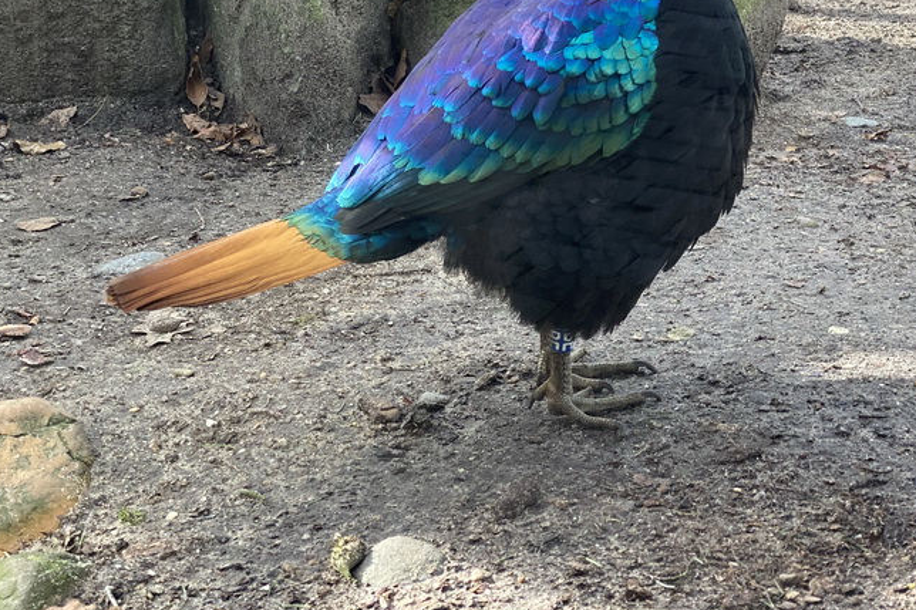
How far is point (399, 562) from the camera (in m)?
2.592
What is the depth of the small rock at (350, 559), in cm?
262.5
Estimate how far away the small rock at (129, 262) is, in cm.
403.9
